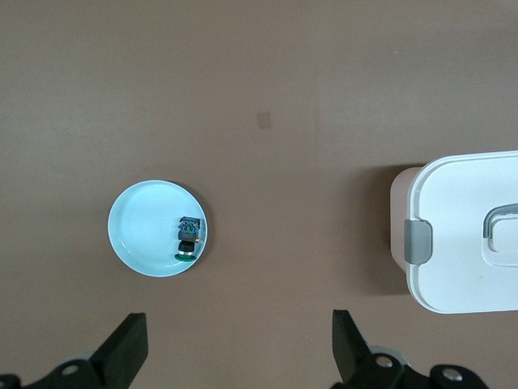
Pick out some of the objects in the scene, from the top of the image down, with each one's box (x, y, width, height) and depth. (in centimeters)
- white storage box: [391, 152, 127, 162], 44.0 cm
- light blue plate: [108, 180, 100, 97], 59.8 cm
- small toy figure: [175, 216, 26, 46], 57.3 cm

